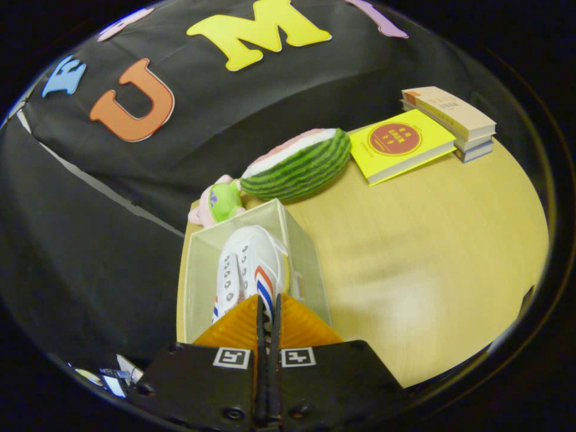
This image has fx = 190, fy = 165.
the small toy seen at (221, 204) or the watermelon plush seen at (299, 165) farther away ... the small toy
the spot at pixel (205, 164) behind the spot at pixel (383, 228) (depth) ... 273 mm
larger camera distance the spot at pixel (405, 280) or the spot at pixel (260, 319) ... the spot at pixel (405, 280)
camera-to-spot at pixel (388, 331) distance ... 237 mm
